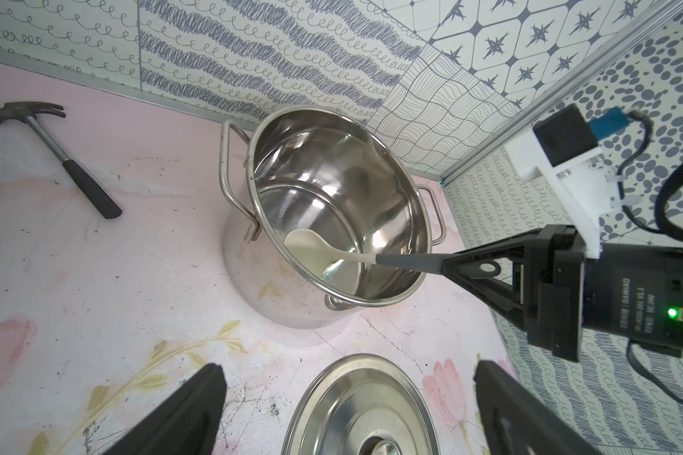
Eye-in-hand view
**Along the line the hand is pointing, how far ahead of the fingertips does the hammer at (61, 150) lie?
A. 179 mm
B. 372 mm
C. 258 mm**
C

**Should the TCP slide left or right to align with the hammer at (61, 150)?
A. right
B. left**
B

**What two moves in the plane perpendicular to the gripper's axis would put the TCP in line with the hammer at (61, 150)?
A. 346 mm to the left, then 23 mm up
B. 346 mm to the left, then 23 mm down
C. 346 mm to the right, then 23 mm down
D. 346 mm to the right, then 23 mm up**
A

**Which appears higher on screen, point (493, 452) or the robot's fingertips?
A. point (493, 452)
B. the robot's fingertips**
B

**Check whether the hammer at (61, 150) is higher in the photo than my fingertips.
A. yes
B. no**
A

